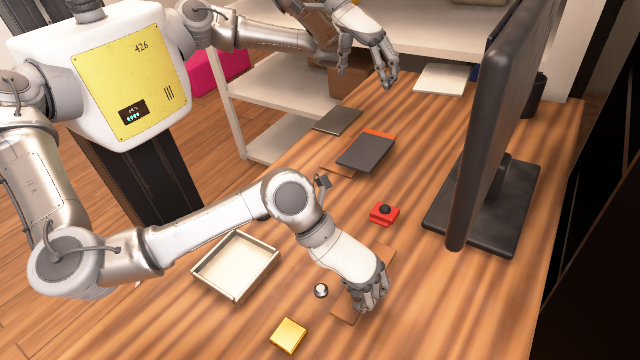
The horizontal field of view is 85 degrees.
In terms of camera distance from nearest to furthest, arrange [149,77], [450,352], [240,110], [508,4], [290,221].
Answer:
[290,221]
[450,352]
[149,77]
[508,4]
[240,110]

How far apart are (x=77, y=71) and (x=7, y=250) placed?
1.765 meters

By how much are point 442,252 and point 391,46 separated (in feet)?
1.419

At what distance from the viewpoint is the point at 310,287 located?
0.662m

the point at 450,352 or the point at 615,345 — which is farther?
the point at 615,345

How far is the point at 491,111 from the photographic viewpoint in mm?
370

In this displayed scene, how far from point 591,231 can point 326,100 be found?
1275 millimetres

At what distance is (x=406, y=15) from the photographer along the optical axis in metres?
1.419

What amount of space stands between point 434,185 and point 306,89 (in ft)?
3.879

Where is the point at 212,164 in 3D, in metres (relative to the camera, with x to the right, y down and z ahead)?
(-0.702, -0.101, 2.271)

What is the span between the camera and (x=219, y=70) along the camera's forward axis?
1852 mm

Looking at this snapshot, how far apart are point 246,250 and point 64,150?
8.475ft

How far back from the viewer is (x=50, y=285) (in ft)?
1.587

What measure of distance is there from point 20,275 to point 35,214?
1652 millimetres

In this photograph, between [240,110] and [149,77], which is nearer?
[149,77]

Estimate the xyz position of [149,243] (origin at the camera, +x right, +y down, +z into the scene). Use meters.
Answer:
(-0.256, 0.096, 0.523)

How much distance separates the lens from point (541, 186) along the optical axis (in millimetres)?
793

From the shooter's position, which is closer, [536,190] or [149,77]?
[536,190]

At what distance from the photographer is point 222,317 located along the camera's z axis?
63.5 centimetres

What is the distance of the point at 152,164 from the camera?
3.749 ft

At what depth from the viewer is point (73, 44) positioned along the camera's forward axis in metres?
0.701

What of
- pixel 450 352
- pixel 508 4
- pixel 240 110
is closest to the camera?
pixel 450 352

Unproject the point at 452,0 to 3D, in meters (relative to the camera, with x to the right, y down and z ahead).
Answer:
(0.550, -0.745, 1.442)
